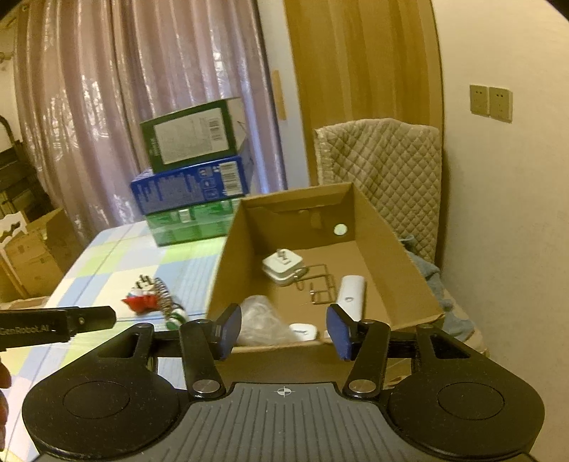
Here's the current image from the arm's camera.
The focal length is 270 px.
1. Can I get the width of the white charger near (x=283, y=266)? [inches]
2.6 inches
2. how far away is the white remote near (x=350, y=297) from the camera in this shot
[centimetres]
38.0 centimetres
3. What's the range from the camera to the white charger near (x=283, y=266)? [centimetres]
45.6 centimetres
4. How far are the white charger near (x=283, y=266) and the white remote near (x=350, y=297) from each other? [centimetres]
13.2 centimetres
